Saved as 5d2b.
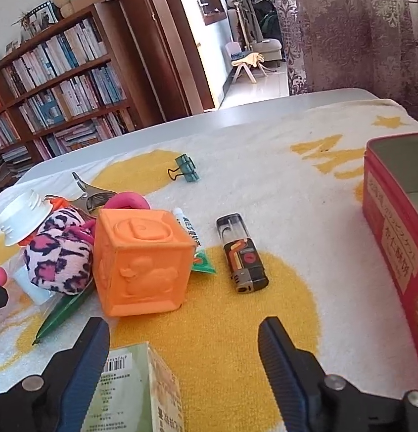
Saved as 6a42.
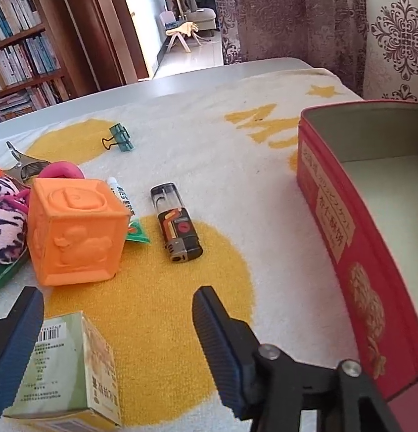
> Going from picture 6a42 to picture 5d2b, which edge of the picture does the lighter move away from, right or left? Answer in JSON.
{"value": "left"}
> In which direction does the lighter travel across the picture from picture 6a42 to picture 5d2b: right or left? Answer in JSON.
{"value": "right"}
